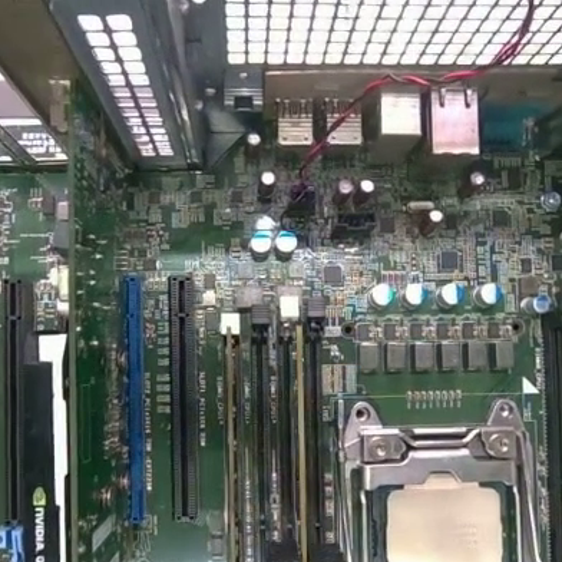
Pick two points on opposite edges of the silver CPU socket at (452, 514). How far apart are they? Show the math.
Physical size ≈ 7.2 cm
Opposite edges: (346, 517), (535, 513)
Size in the image = √((535 - 346)² + (517 - 513)²) = 189 px
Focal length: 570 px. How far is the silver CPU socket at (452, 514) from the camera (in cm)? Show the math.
Depth = focal length · physical size / size in the image = 570 · 7.2 / 189 = 21.7 cm
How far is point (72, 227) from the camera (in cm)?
14.7
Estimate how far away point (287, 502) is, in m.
0.213
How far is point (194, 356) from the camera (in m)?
0.214
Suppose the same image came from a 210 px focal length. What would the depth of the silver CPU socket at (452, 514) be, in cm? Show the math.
Depth = focal length · physical size / size in the image = 210 · 7.2 / 189 = 8.0 cm
